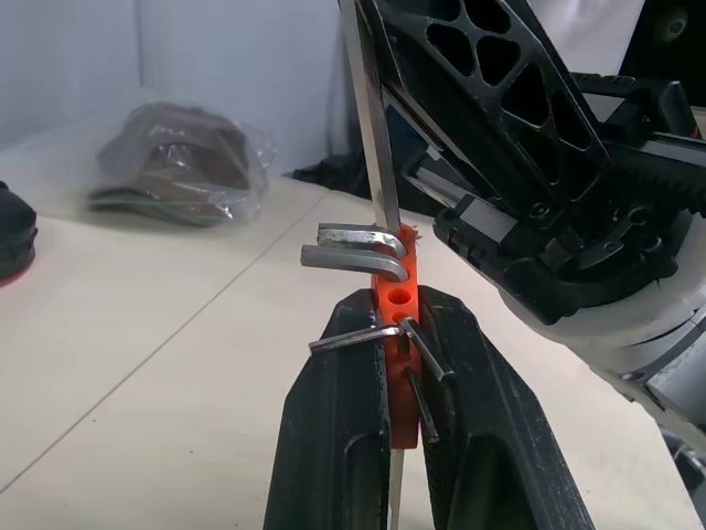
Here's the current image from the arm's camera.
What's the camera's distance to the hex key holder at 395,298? 85 millimetres.
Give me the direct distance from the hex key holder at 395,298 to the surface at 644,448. 351 millimetres.
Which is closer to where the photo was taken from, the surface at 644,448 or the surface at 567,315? The surface at 567,315.
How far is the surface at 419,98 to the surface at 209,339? 303 millimetres.
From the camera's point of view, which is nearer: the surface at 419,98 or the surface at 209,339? The surface at 419,98.
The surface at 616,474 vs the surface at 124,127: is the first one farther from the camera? No.
